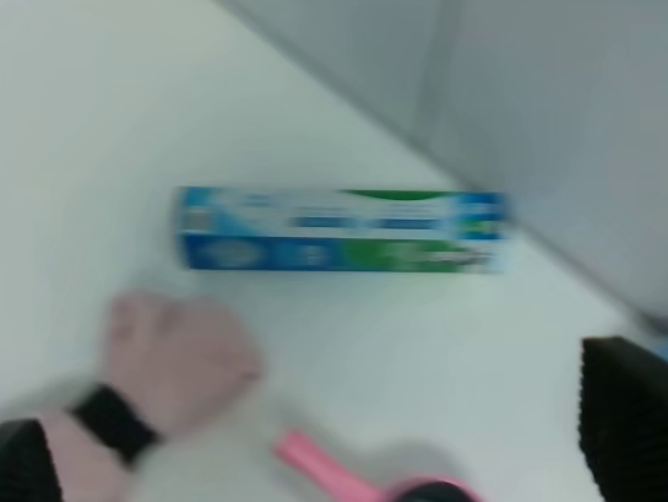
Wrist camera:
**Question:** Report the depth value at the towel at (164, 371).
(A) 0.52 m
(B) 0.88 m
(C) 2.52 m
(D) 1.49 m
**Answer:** A

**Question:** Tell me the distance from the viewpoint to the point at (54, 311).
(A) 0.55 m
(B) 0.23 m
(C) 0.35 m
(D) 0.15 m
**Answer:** A

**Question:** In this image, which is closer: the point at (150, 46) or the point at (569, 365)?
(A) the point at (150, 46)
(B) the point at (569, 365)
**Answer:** B

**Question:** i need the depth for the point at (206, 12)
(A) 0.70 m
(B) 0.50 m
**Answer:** A

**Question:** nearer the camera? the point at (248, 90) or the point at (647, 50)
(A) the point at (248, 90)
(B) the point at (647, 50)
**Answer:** B

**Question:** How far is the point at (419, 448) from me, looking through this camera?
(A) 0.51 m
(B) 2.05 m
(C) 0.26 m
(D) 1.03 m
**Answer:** A

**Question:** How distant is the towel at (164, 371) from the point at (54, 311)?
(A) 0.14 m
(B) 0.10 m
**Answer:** B

